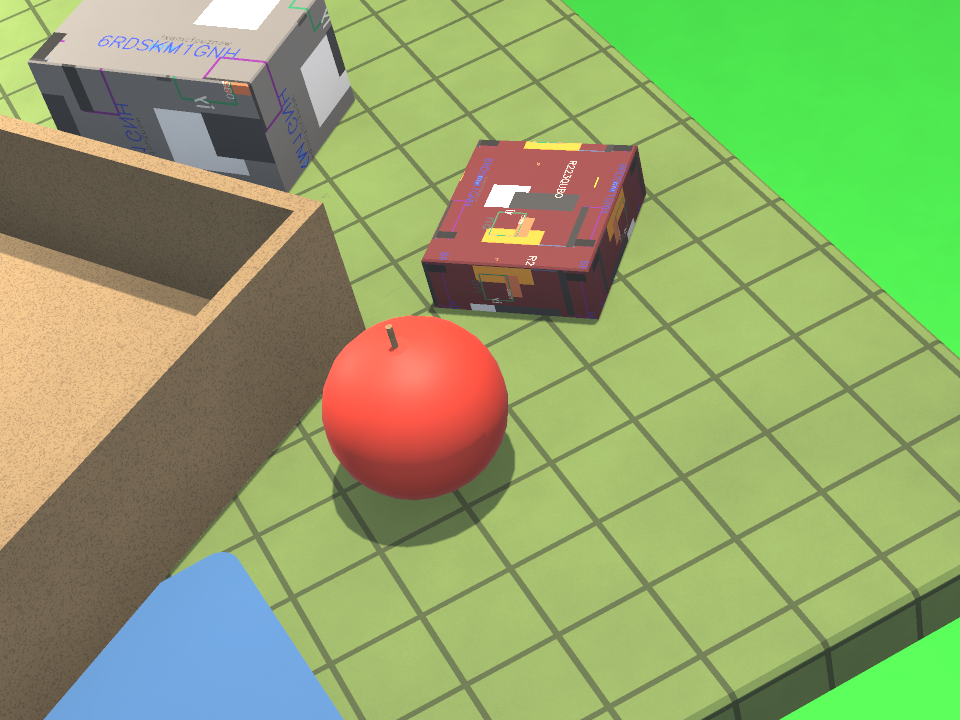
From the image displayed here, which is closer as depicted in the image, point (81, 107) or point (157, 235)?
point (157, 235)

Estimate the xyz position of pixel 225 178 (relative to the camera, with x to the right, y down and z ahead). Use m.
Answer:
(-0.103, -0.073, 0.766)

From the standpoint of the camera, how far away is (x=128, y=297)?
0.841 m

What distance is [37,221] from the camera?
2.841ft

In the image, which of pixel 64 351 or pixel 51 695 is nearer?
pixel 51 695

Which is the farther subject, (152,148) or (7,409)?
(152,148)

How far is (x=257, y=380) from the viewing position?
0.737 m

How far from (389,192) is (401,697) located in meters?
0.282

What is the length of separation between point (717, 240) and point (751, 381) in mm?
85

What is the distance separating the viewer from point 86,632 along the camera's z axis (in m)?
0.690

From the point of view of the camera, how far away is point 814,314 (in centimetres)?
75.3

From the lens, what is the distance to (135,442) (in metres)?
0.686

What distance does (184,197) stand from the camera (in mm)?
780

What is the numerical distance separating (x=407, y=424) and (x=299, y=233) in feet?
0.330

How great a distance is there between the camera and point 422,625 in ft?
2.234

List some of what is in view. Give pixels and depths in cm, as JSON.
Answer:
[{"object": "box", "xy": [200, 82], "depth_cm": 84.7}]

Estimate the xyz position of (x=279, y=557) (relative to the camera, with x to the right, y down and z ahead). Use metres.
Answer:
(-0.076, 0.075, 0.719)

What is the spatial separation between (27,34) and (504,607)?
50.7 cm
